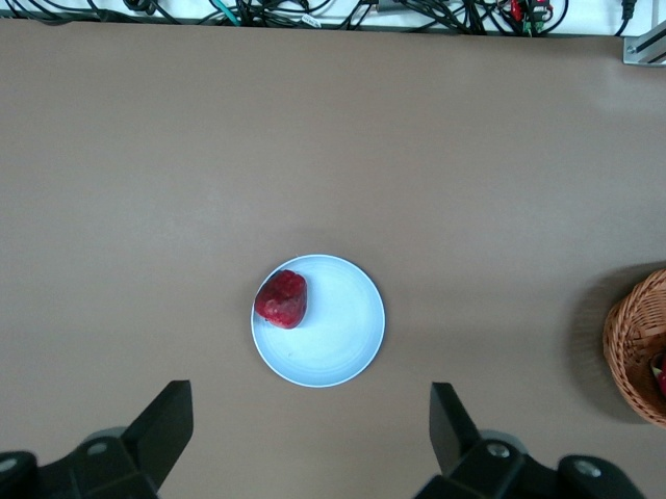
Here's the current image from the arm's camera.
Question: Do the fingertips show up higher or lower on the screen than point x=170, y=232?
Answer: lower

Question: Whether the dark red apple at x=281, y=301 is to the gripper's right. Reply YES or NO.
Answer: NO

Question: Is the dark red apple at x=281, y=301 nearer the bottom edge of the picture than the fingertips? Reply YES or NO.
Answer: NO

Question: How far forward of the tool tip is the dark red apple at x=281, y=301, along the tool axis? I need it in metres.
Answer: 0.376 m

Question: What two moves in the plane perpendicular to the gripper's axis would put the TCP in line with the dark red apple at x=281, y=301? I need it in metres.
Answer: left by 0.064 m, down by 0.035 m

